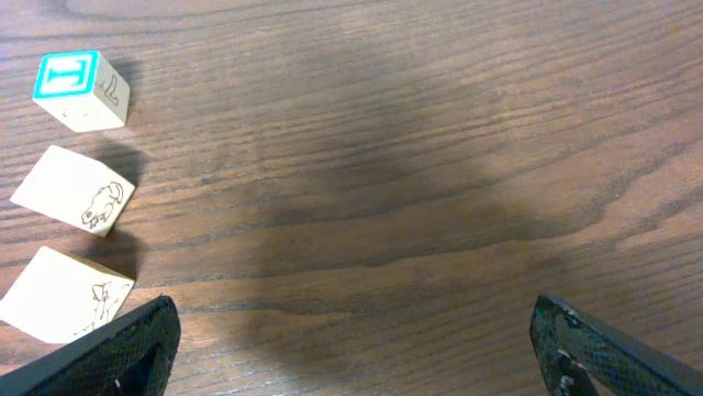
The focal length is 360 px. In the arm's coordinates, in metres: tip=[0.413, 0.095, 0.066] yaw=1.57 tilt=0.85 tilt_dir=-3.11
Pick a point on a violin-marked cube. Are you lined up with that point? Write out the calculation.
Violin-marked cube: pixel (81, 89)
Spot straight below the gripper: (352, 340)
Error right in the picture ≈ -0.136 m
Error up in the picture ≈ 0.113 m
Picture right, in the arm's axes = (cos(yaw), sin(yaw)) = (cos(1.57), sin(1.57)) = (0.001, 1.000)
Picture up, in the arm's axes = (-sin(yaw), cos(yaw)) = (-1.000, 0.001)
Move = error right × picture right + error up × picture up = -0.136 × (0.001, 1.000) + 0.113 × (-1.000, 0.001) = (-0.113, -0.136) m
Goal = tip + move = (0.413, 0.095) + (-0.113, -0.136) = (0.300, -0.041) m
Length of the move = √((-0.113)² + (-0.136)²) = 0.177 m
Lined up (within 0.02 m)? 0.177 ≥ 0.02, so no
